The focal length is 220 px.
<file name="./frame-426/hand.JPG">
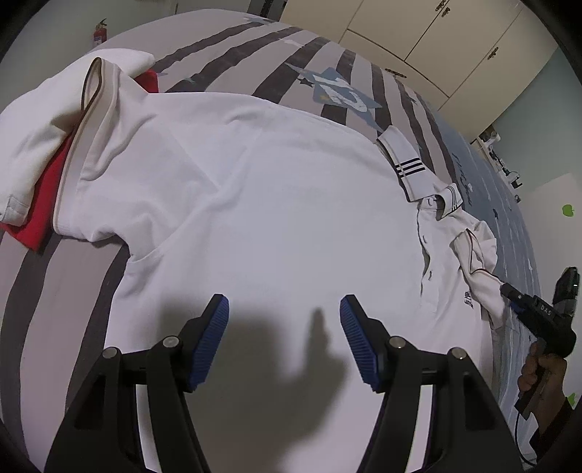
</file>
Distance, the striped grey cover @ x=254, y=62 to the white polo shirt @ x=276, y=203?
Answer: 0.324 meters
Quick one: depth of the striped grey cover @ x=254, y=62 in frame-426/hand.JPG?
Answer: 0.315 meters
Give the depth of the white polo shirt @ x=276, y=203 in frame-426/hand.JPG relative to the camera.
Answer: 0.192 meters
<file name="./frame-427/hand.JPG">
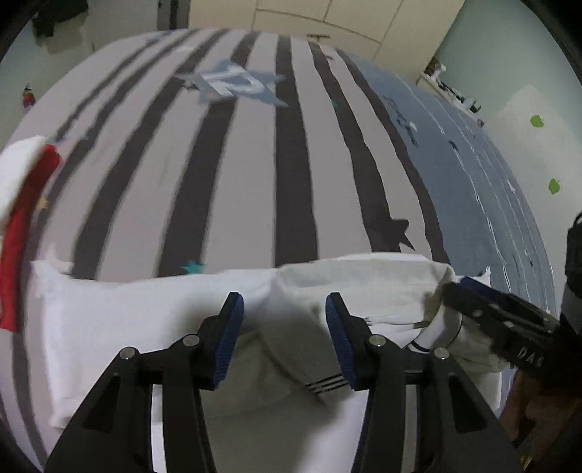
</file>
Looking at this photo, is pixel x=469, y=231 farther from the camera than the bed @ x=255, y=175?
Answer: Yes
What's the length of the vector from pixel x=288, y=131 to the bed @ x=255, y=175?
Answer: 0.108 meters
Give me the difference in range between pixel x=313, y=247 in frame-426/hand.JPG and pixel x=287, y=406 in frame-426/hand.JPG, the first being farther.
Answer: 0.060 meters
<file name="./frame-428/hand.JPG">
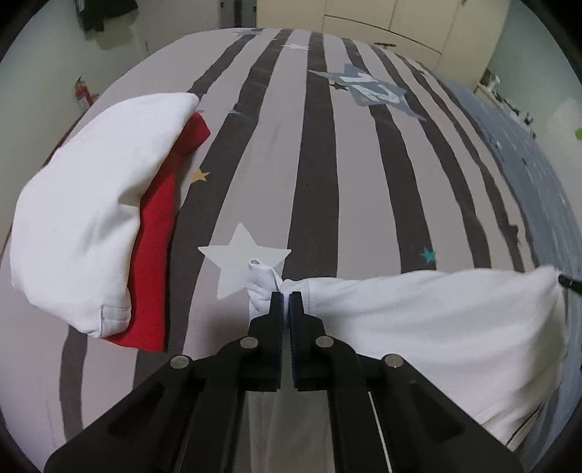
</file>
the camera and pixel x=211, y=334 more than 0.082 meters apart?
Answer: Yes
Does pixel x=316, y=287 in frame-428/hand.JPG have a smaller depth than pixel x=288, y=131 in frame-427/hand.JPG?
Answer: Yes
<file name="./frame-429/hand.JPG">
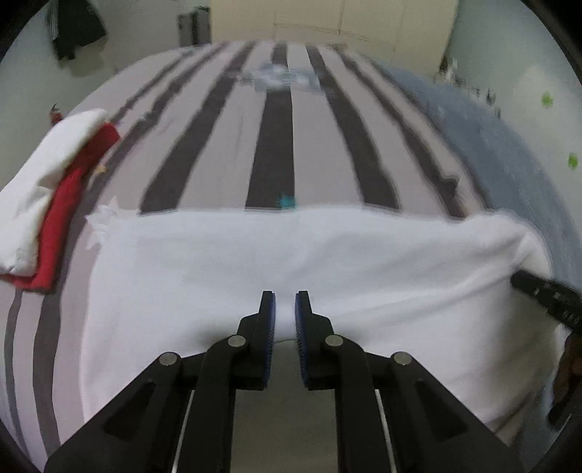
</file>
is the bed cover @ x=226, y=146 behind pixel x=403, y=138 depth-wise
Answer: No
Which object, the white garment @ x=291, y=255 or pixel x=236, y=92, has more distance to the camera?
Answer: Pixel x=236, y=92
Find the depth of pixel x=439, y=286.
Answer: 0.146 meters
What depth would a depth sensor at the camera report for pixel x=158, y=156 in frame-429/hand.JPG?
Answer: 0.242 meters
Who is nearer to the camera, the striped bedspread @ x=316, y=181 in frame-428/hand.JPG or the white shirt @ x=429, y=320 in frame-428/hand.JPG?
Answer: The white shirt
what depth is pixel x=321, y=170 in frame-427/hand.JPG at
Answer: 0.288 meters
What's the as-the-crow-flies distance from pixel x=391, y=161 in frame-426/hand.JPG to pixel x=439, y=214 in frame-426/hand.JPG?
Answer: 0.112 meters
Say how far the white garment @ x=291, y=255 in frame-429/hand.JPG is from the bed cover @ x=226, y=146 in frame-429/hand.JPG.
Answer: 0.183 meters
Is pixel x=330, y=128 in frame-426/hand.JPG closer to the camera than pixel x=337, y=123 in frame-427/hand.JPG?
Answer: Yes
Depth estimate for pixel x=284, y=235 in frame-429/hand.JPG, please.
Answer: 0.156 meters
